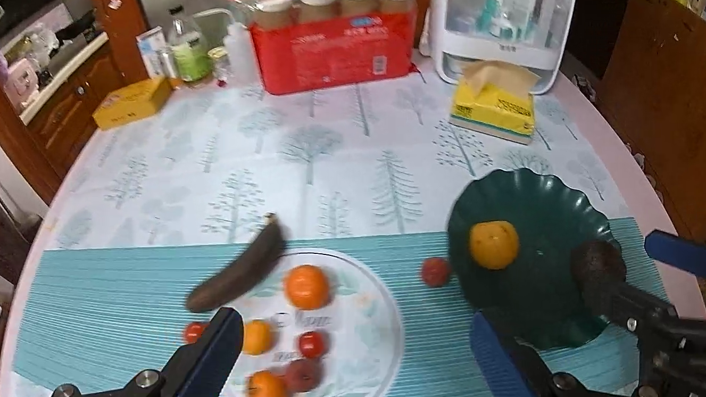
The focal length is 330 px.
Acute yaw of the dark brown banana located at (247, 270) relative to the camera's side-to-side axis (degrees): 53 degrees
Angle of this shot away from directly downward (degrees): 40 degrees
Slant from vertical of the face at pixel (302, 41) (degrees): 5 degrees
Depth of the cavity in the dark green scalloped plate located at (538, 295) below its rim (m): 0.020 m
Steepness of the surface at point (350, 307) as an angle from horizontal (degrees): 0 degrees
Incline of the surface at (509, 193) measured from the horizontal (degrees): 23 degrees
